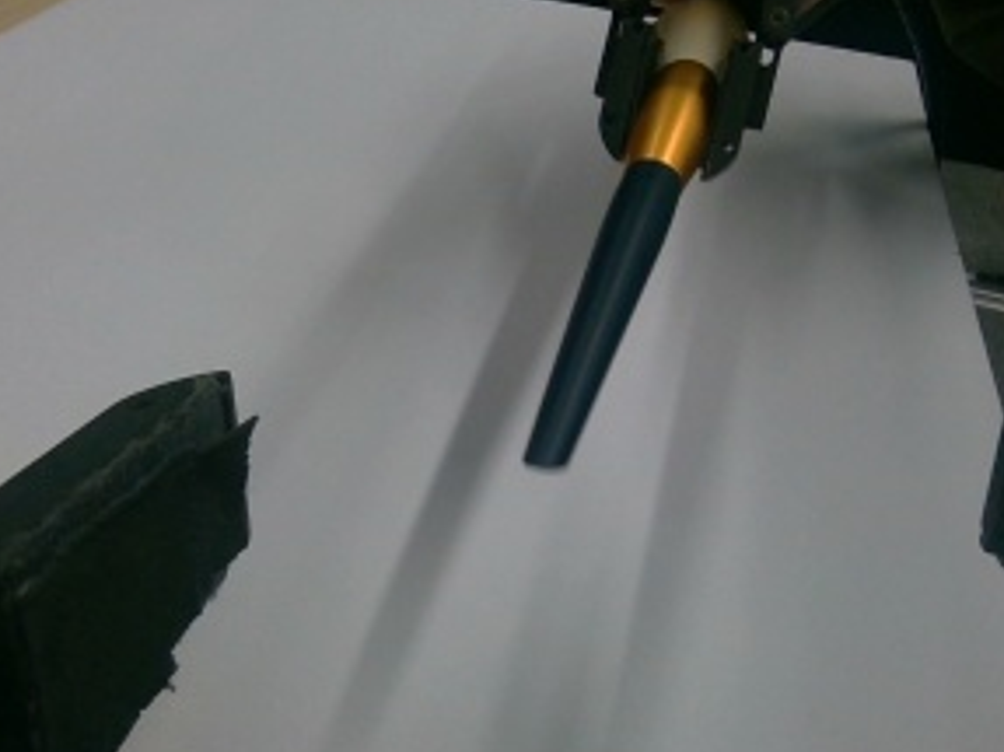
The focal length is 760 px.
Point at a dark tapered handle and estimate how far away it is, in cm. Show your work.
Pixel: (641, 215)
Opposite edges: (539, 467), (660, 165)
Size in the image = √((660 - 539)² + (467 - 165)²) = 325 px
Real size ≈ 8.6 cm
Depth = focal length · real size / size in the image = 760 · 8.6 / 325 = 20.1 cm
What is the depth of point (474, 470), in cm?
24.4
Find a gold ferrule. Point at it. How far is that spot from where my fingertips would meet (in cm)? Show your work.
Where the fingertips would meet: at (610, 400), depth ≈ 11.4 cm
Gold ferrule: at (673, 131), depth ≈ 20.7 cm
Forward = object depth - fingertip depth = 20.7 - 11.4 = 9.3 cm
Right of the fingertips ≈ 2.5 cm
Down from the fingertips ≈ -6.7 cm
Total distance = √(forward² + right² + down²) = √(9.3² + 2.5² + (-6.7)²) = 11.7 cm
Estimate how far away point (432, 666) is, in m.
0.200
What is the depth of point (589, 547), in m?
0.229
